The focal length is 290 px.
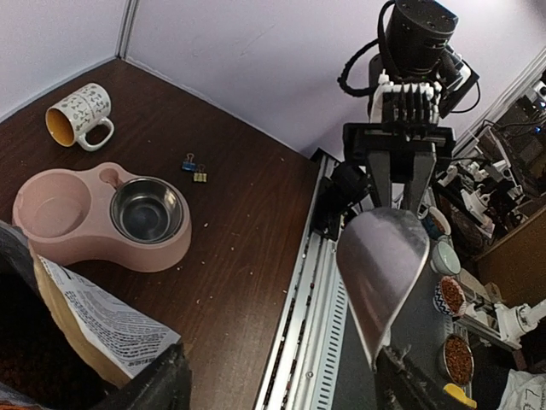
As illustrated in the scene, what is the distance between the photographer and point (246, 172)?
0.64 metres

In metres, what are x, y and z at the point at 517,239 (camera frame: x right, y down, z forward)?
(2.454, 0.264, 2.268)

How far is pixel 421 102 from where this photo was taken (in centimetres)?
14.5

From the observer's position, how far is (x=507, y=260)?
2.29 m

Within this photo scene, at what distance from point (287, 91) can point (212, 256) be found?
49.5cm

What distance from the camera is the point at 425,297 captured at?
66.3 cm

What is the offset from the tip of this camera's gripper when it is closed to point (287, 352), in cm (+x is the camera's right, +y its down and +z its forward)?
(1.1, 17.1, 33.6)

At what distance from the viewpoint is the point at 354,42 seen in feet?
1.98

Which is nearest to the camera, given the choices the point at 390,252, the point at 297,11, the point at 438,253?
the point at 390,252

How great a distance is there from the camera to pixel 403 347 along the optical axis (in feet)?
1.76

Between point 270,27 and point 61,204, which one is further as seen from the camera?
point 270,27

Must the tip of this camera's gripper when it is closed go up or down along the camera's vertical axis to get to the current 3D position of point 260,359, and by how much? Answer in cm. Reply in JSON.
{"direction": "down", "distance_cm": 17.0}

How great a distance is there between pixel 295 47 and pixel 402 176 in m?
0.57

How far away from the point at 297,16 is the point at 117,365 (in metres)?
0.75

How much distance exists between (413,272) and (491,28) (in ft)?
2.48

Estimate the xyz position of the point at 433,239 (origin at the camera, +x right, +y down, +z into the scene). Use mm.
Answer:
(491, 82, 829)

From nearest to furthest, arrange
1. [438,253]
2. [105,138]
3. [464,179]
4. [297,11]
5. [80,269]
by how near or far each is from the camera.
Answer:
1. [80,269]
2. [105,138]
3. [297,11]
4. [438,253]
5. [464,179]

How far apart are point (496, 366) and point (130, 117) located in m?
1.32

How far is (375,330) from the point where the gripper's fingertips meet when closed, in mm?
36

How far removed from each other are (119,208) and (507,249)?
3.30 meters

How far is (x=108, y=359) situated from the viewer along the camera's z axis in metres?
0.10

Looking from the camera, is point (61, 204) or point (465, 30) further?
point (465, 30)

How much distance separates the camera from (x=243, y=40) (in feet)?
2.17

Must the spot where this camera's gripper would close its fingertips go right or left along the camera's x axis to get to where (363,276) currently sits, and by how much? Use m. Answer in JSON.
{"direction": "right", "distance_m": 0.034}

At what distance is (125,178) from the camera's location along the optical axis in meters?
0.42

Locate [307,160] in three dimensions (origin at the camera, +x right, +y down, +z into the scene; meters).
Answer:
(0.075, -0.149, 0.786)
